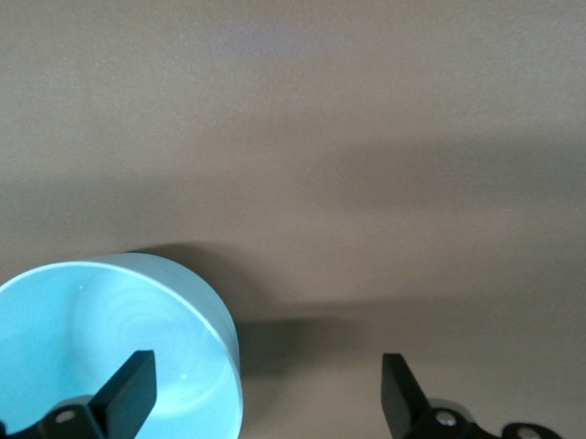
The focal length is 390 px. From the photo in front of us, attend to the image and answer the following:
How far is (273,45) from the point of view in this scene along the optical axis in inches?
6.39

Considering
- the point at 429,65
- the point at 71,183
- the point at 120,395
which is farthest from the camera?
the point at 71,183

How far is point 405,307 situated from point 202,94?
136 millimetres

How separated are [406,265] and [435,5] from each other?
0.111 metres

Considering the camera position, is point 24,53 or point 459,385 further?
point 459,385

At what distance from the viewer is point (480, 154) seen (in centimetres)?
16.6

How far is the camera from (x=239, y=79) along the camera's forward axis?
16.7 centimetres

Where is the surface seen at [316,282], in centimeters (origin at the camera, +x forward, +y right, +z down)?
(18.6, 1.1, 3.0)

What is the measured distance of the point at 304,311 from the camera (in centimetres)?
19.1

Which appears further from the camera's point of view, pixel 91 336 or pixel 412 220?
pixel 91 336

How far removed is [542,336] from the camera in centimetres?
18.3

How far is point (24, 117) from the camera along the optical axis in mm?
179

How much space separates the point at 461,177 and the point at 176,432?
0.614 feet

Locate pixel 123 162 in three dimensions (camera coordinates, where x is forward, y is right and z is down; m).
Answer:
(0.180, -0.079, -0.027)

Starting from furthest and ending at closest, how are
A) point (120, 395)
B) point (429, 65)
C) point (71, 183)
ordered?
1. point (71, 183)
2. point (429, 65)
3. point (120, 395)

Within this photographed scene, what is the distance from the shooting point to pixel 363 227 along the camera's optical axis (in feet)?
0.584

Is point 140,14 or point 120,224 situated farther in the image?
point 120,224

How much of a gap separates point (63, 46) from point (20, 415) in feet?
0.561

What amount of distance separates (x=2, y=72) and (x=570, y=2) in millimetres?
242

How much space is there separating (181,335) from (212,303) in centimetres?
4.4

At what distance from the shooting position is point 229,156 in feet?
0.575

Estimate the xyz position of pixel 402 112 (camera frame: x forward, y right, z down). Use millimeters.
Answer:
(164, 47, -46)

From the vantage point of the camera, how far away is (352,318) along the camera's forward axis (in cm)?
18.9
